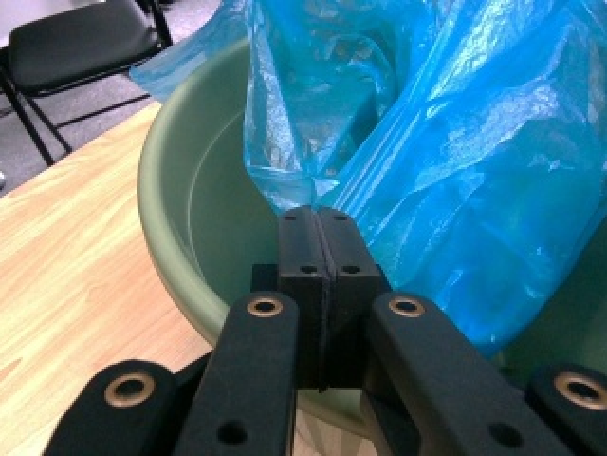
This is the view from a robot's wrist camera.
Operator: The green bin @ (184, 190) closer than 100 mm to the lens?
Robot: No.
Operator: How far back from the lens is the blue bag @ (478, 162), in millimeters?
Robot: 127 mm.
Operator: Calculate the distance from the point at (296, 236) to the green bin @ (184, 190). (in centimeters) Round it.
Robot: 9 cm.
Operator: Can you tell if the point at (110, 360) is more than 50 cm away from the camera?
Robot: No.
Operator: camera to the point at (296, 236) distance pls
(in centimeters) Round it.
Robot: 10 cm.
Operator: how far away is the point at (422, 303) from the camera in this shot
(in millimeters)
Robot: 75 mm.
